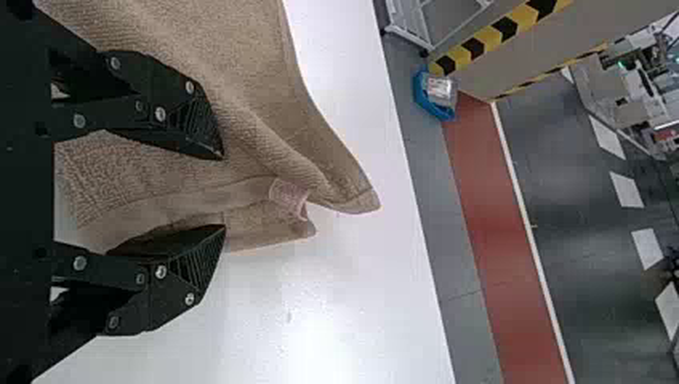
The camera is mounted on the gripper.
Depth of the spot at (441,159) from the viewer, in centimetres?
200.4 centimetres.

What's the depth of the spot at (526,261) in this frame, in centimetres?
239.7 centimetres.

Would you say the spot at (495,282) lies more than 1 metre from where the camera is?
Yes.

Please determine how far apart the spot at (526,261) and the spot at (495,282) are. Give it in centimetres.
52.5 centimetres.

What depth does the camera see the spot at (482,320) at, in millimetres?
1818 millimetres.

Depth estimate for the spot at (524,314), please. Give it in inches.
85.0 inches.

